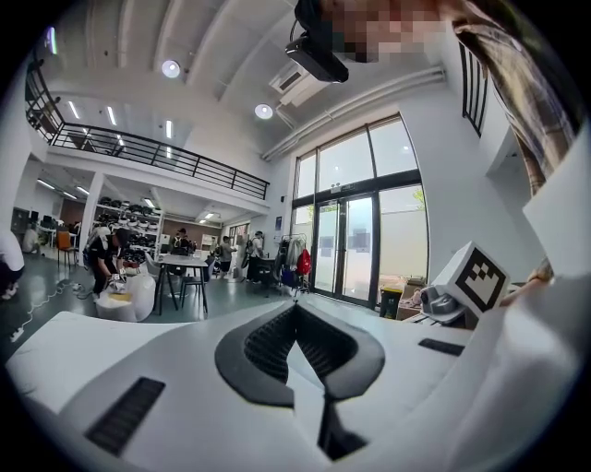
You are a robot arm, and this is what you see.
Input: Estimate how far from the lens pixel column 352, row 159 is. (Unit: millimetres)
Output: That's 3130 millimetres.
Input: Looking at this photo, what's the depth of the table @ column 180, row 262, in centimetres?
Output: 168.1 centimetres from the camera.
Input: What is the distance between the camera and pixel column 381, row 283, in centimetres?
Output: About 234.7 centimetres from the camera.
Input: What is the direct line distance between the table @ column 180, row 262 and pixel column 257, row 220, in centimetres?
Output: Close to 365.7 centimetres.
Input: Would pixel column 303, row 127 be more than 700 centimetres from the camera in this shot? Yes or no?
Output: No.
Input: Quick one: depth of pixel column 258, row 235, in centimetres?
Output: Pixel column 258, row 235 sits about 426.3 centimetres away.
